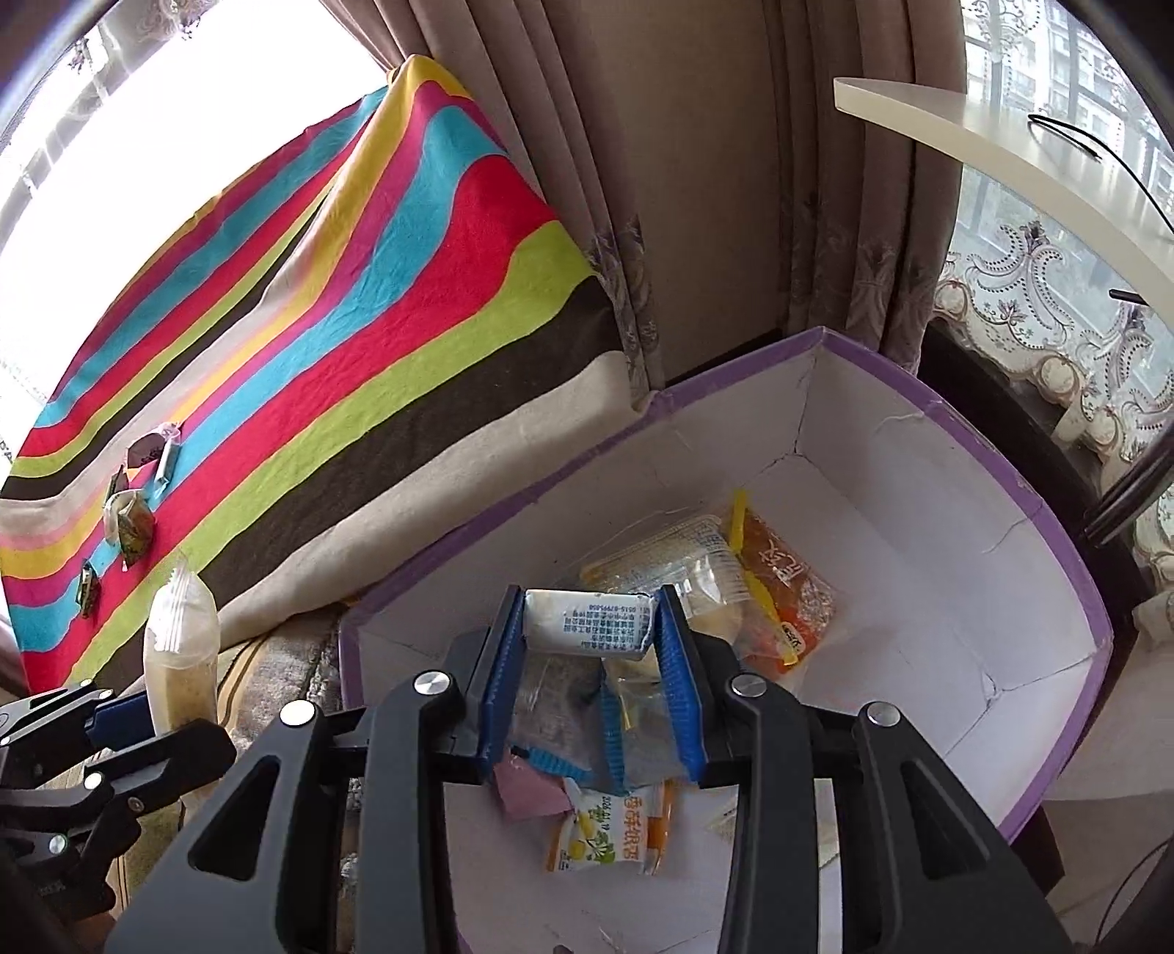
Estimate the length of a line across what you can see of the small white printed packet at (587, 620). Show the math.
Real span ≈ 1.7 cm
Opposite edges: (585, 656), (589, 592)
Span in pixels = √((589 − 585)² + (656 − 592)²) = 64 px
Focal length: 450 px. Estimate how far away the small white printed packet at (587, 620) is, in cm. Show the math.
Distance from the camera = focal length × real span / span in pixels = 450 × 1.7 / 64 = 12.0 cm
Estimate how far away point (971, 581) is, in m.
0.191
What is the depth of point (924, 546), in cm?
22.2
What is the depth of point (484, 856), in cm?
16.9
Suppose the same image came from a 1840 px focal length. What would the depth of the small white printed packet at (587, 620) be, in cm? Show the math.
Distance from the camera = focal length × real span / span in pixels = 1840 × 1.7 / 64 = 48.9 cm
